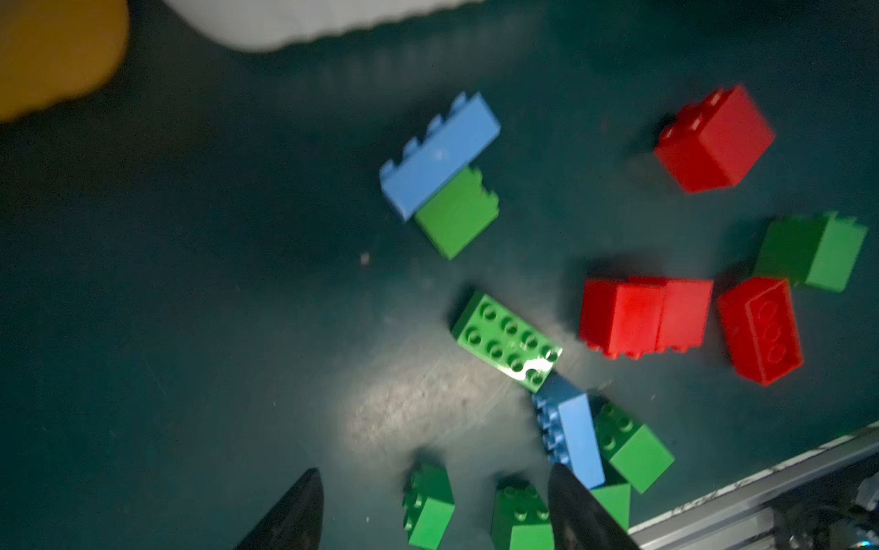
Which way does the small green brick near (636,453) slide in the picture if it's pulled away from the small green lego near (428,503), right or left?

right

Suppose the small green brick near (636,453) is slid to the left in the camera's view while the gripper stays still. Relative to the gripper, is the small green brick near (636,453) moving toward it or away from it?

toward it

